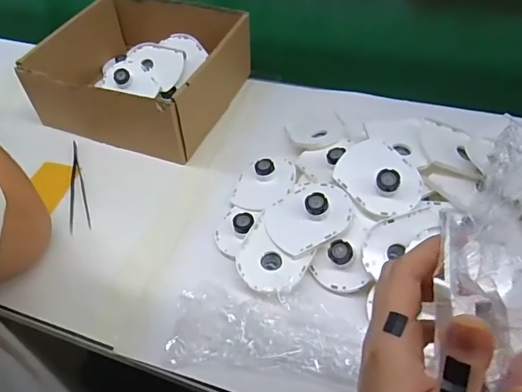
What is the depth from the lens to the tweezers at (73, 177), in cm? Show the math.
Edge pixels: (73, 140), (73, 233)
True size across the view ≈ 10.0 cm
Size in pixels = 233 − 140 = 93 px
Focal length ≈ 450 px
Distance from the camera = focal length × true size ÷ size in pixels = 450 × 10.0 ÷ 93 = 48.4 cm
